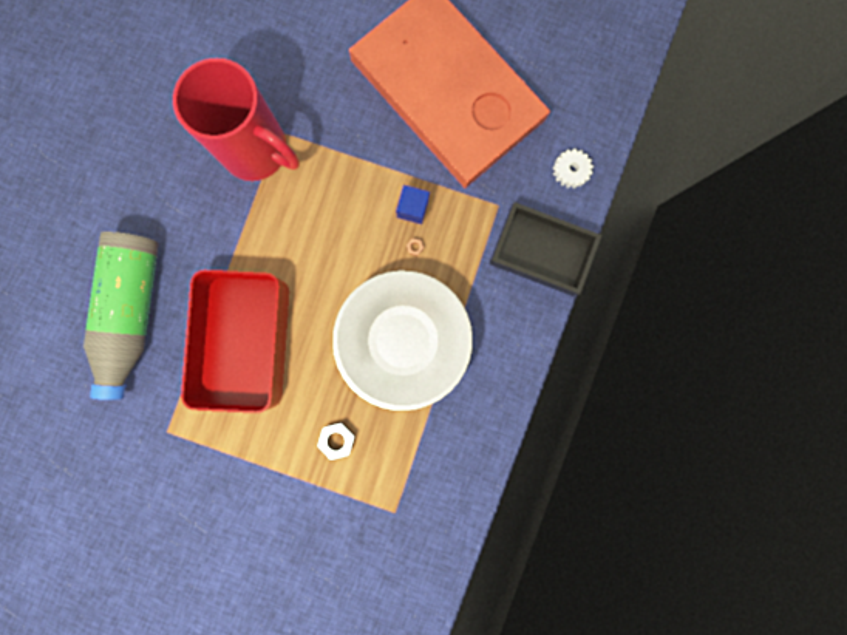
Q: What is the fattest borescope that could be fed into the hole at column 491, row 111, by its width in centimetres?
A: 4.3
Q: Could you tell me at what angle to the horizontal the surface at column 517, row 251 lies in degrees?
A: 0
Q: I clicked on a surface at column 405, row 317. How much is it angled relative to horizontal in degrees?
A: 1
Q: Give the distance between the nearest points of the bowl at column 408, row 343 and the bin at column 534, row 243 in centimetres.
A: 6.0
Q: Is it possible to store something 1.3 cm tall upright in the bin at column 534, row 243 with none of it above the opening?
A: Yes
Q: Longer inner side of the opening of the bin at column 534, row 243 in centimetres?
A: 9.0
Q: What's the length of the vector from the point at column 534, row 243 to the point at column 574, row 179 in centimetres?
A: 8.2
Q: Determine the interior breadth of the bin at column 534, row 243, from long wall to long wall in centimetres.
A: 5.9
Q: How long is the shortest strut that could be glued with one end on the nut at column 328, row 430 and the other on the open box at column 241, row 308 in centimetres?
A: 5.6
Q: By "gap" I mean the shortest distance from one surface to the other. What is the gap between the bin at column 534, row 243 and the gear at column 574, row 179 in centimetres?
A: 4.5
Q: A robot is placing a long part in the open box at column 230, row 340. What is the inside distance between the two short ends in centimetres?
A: 13.6
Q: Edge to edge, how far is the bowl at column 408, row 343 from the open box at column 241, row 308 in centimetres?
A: 5.8
